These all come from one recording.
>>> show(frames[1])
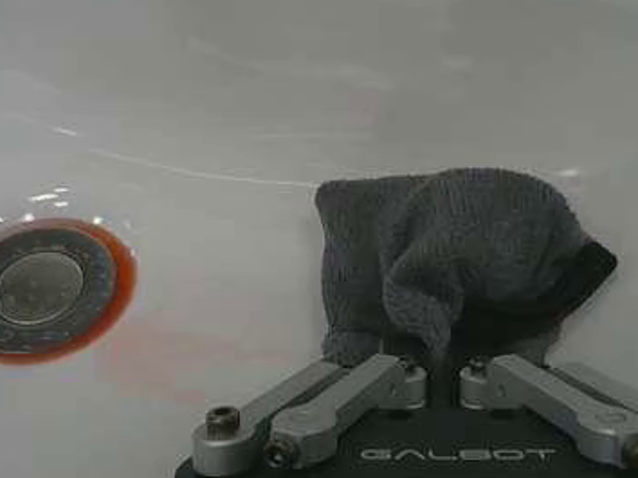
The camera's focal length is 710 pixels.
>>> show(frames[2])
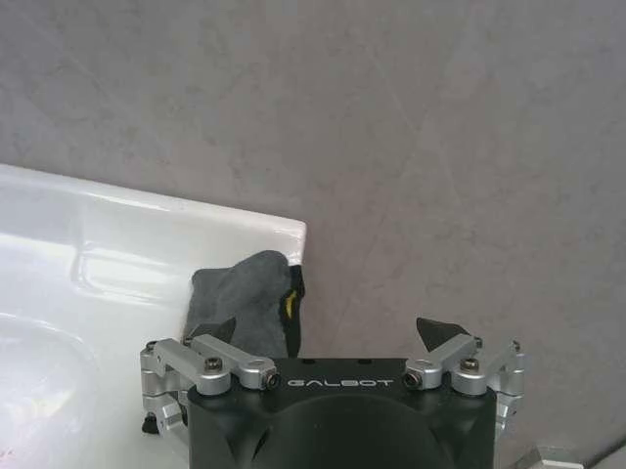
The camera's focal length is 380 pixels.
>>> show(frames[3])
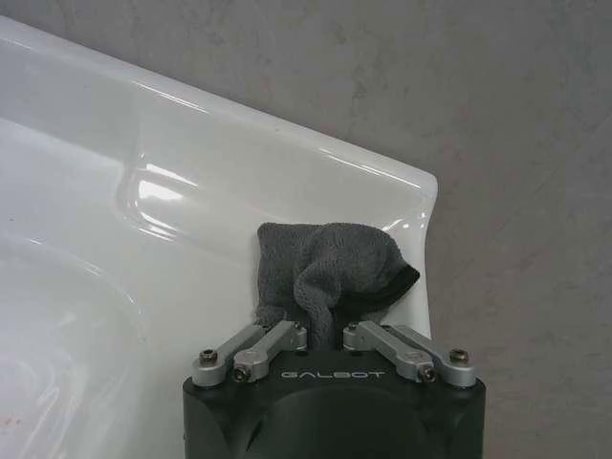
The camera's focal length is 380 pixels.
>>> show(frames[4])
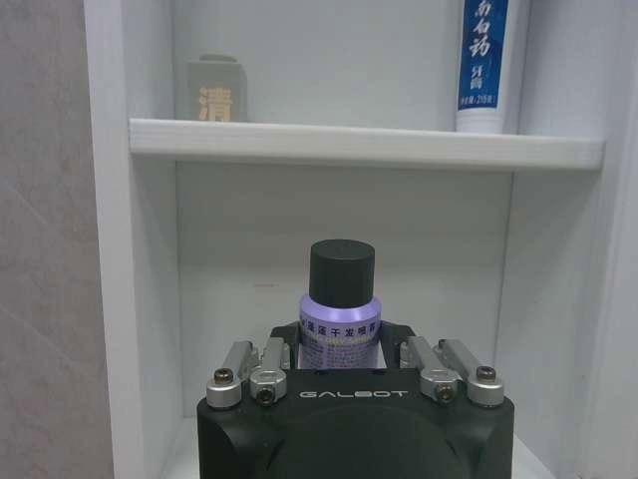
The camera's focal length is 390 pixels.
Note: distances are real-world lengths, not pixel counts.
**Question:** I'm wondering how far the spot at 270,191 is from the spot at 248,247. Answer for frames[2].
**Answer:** I'd say 6 centimeters.

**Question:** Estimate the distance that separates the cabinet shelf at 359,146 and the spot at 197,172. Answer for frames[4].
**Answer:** Roughly 14 centimeters.

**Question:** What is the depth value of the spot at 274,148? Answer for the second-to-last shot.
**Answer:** Looks like 27 centimeters.

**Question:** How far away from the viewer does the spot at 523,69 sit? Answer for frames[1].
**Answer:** The camera is 23 centimeters from the spot at 523,69.

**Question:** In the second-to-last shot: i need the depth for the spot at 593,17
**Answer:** That's 20 centimeters.

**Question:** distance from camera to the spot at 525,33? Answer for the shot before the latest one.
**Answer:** Looks like 21 centimeters.

